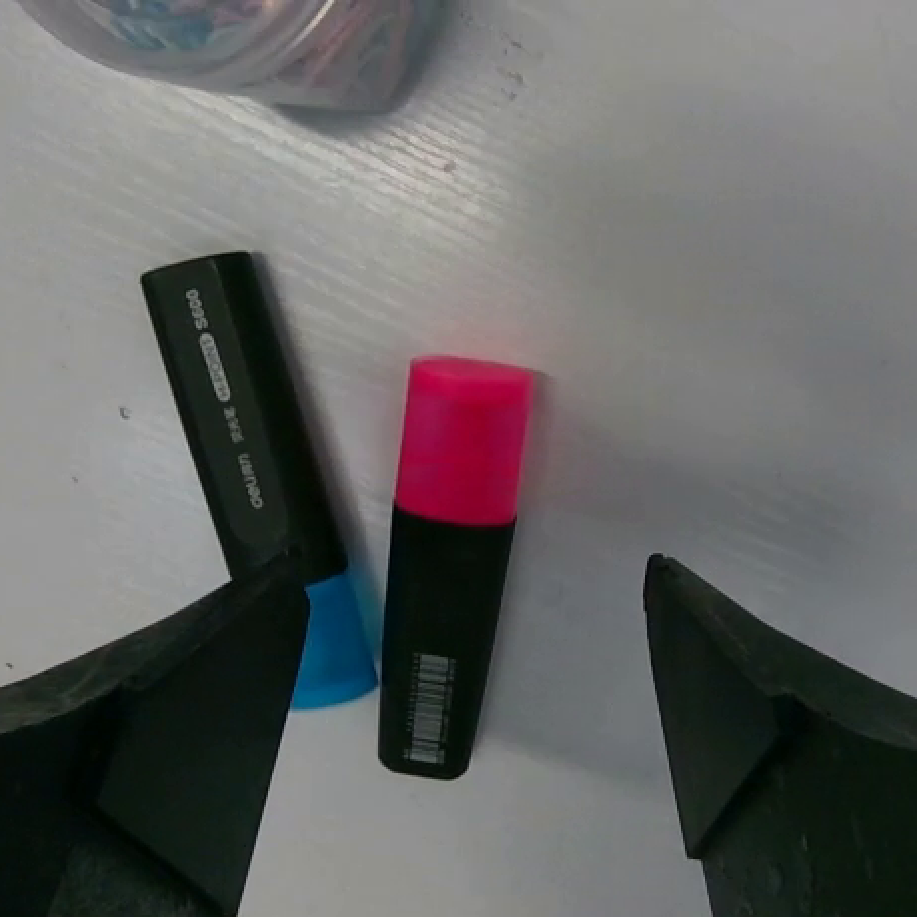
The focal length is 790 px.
How broad is the pink-ended highlighter at column 466, row 404?
A. 1 cm
B. 3 cm
C. 5 cm
Answer: B
Give me the depth of the pink-ended highlighter at column 466, row 404.
A. 4 cm
B. 8 cm
C. 16 cm
Answer: C
Taking depth into account, what's the distance between the blue-ended highlighter at column 216, row 320 and the pink-ended highlighter at column 466, row 404?
A. 54 cm
B. 5 cm
C. 25 cm
D. 12 cm
Answer: B
